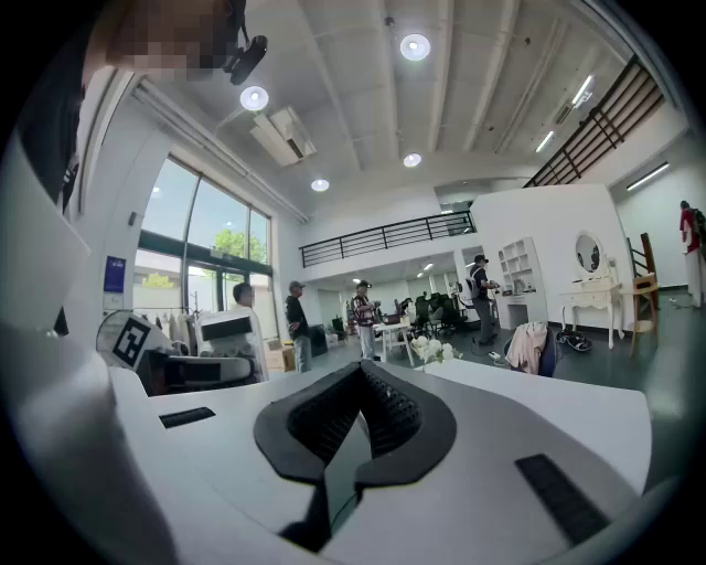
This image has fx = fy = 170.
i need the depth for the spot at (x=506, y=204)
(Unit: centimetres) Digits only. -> 286.9
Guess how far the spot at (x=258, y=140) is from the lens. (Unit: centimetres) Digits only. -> 285.4
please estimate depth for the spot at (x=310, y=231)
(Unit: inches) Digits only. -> 231.0
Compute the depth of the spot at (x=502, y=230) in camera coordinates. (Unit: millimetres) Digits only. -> 3244
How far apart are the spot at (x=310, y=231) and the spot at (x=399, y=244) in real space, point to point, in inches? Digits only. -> 127.4
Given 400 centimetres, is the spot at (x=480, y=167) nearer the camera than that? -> no
